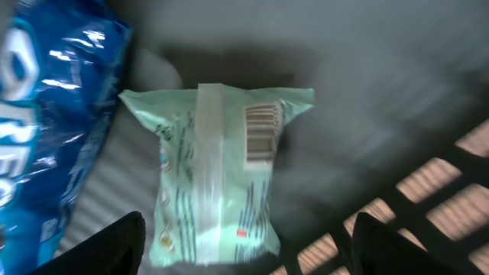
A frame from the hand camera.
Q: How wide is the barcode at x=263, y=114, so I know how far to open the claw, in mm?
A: Maybe 14 mm.
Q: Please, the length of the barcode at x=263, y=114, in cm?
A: Somewhere around 2.7 cm.
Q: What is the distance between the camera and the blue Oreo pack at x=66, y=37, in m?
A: Looks like 0.099 m.
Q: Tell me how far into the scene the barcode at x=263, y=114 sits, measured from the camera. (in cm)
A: Approximately 10.4 cm.
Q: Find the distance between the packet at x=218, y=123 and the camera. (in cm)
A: Close to 10.3 cm.
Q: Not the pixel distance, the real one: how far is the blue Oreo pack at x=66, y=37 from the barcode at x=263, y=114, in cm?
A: It comes to 8.6 cm.
